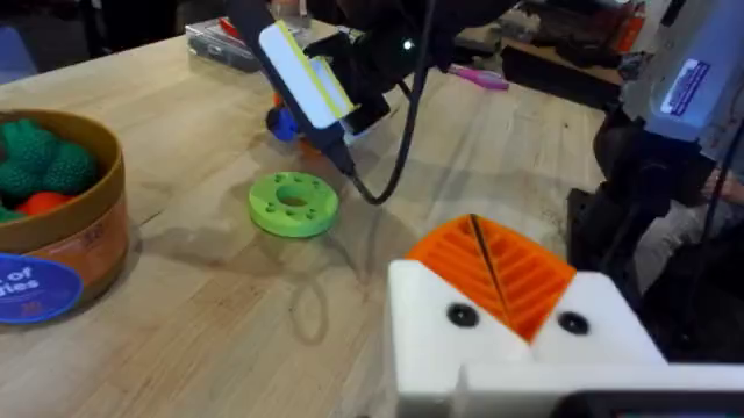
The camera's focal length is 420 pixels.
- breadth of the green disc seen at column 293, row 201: 0.09 m
